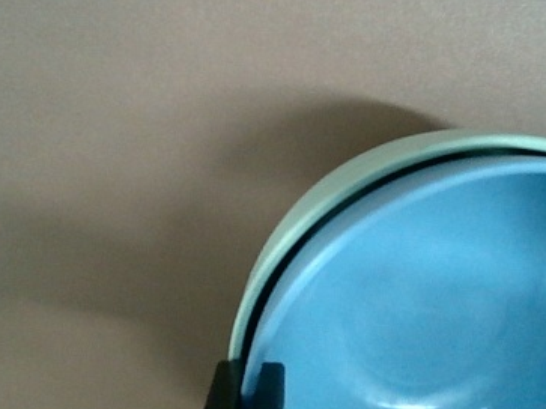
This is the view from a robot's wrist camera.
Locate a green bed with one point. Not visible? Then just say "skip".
skip

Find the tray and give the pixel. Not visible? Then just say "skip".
skip

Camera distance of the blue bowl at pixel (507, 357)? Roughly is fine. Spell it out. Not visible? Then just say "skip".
One hundred ninety-three millimetres

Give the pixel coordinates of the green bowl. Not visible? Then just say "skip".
(402, 149)

